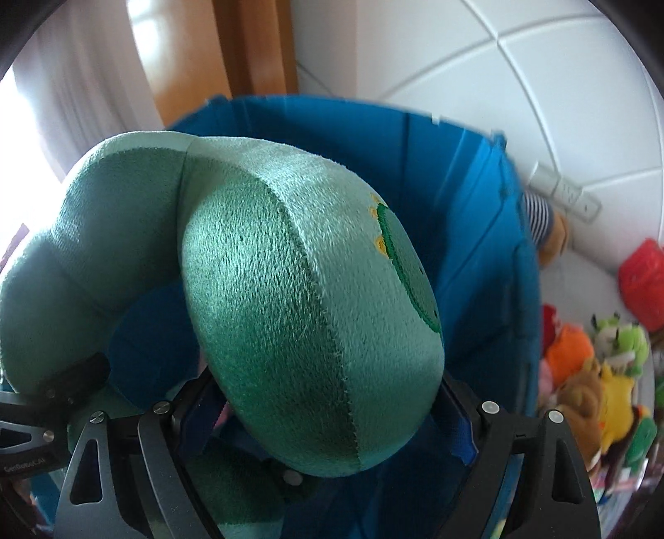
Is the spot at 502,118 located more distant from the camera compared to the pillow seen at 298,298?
yep
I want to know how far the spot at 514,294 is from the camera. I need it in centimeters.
That's 11.5 centimeters.
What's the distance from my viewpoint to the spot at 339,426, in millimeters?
That's 63 millimeters.
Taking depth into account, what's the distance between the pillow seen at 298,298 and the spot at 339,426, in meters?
~0.038 meters
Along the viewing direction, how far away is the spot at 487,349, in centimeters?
It's roughly 12.5 centimeters from the lens.
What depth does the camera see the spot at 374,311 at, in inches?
The spot at 374,311 sits about 2.7 inches away.
